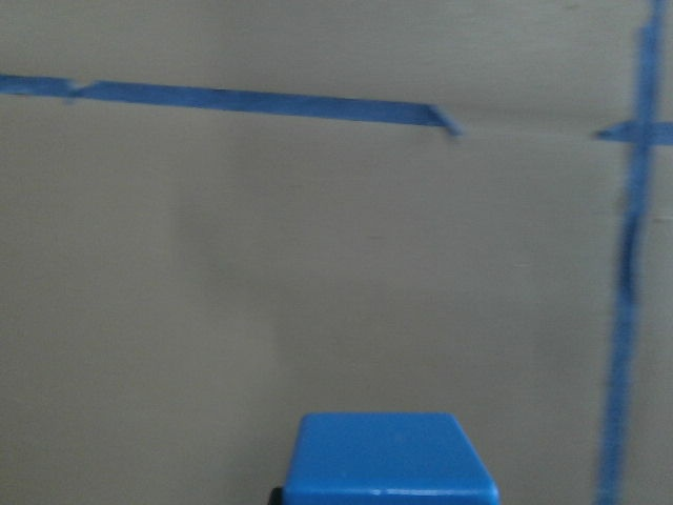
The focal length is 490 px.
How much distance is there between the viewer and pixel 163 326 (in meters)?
0.242

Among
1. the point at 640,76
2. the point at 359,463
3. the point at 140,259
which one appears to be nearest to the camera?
the point at 359,463

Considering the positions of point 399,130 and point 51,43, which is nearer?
point 399,130

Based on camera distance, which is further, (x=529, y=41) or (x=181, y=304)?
(x=181, y=304)

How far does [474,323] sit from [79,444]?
0.682 ft

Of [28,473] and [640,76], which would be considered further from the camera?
[28,473]

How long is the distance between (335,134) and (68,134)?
136 mm

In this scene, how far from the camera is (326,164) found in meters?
0.230

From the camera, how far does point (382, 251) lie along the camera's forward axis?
8.95 inches

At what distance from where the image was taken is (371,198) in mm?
227

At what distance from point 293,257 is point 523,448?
137mm

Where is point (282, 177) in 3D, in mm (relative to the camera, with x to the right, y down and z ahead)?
(-27, -35, 232)

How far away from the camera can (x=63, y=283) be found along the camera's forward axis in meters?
0.248

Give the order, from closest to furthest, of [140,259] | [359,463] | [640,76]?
[359,463], [640,76], [140,259]

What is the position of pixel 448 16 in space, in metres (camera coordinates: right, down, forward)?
(0.050, -0.107, 0.221)

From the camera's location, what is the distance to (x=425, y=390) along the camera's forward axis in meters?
0.226

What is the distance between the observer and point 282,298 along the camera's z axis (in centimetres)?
23.4

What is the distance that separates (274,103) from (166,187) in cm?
6.7

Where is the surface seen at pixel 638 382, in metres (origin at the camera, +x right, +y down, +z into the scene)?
(0.133, 0.058, 0.215)

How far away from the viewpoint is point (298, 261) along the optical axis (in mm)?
232

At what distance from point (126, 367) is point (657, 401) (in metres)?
0.249

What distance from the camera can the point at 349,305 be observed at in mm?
230

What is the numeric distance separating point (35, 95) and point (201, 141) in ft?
0.303
